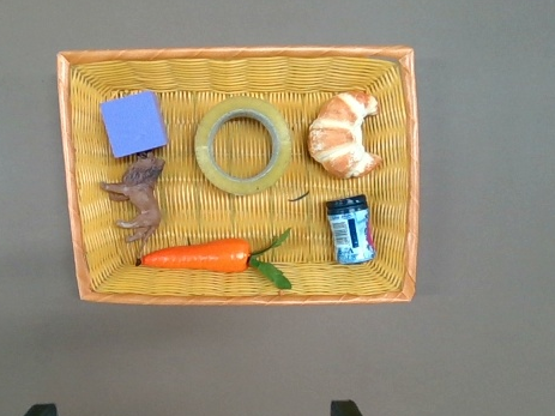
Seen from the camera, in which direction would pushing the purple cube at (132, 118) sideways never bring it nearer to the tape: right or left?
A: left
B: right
A
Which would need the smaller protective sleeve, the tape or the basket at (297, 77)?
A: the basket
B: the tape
B
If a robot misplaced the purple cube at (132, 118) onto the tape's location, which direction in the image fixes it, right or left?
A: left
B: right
A
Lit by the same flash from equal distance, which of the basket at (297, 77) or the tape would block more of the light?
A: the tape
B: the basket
B
